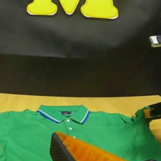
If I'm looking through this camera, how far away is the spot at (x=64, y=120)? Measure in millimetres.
463 mm
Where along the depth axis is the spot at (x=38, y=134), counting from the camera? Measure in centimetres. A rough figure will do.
37 cm
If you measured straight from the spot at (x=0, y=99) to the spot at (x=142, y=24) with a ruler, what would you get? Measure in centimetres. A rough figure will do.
66 cm
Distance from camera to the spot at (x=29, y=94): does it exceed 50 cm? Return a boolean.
true
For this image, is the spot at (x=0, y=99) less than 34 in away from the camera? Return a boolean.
true
